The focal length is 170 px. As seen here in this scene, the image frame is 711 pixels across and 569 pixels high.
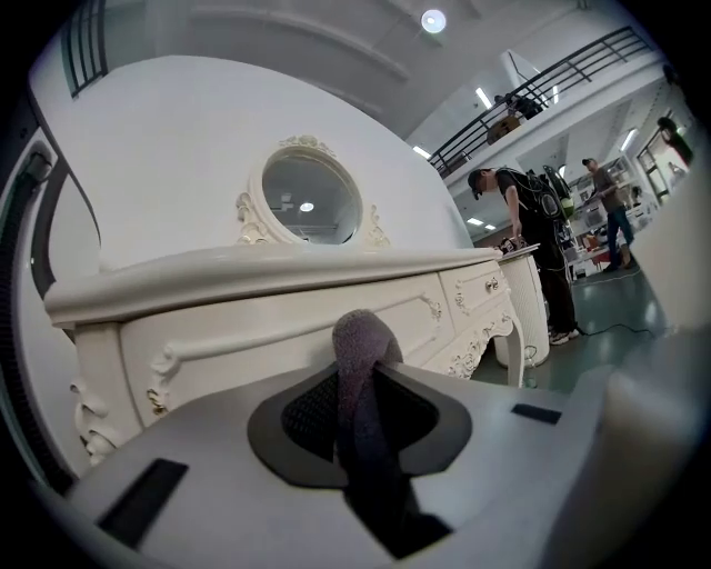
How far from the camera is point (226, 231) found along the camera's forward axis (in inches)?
17.54

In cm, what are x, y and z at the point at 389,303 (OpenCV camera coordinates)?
(4.0, 2.4, 18.8)

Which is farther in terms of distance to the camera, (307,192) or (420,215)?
(420,215)

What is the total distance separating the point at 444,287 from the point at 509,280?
940mm

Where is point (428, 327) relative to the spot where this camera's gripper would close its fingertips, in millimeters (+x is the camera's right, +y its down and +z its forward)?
(95, 8, 108)

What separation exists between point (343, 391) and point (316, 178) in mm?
885

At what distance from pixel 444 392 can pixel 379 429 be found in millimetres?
58

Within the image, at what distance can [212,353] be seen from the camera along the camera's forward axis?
8.0 cm

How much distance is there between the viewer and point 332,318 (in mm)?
135

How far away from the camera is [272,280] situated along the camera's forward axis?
0.348 feet

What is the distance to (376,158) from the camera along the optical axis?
991 mm

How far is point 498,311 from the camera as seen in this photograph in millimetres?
350

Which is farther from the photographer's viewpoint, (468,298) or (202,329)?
(468,298)

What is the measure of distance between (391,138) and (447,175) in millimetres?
2882

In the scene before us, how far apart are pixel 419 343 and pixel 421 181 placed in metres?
1.54

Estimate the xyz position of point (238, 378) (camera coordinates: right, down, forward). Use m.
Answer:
(-0.072, 0.059, 0.084)

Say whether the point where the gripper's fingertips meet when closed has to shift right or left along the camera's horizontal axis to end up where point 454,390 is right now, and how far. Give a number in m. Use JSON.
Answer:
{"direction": "right", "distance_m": 0.037}

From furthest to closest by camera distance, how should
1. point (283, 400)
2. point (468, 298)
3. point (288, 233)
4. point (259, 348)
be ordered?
point (288, 233)
point (468, 298)
point (259, 348)
point (283, 400)

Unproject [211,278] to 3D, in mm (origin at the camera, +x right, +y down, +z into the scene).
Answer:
(-86, -3, 83)

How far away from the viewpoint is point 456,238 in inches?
52.27

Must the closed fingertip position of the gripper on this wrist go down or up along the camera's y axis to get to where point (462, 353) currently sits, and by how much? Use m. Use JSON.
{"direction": "down", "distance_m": 0.066}

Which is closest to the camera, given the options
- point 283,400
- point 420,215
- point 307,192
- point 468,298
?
point 283,400

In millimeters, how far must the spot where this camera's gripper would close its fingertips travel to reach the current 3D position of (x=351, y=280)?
72

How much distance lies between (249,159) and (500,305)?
1010mm

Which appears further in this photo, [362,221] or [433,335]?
[362,221]

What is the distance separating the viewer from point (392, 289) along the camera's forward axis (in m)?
0.20

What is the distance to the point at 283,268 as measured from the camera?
109 millimetres
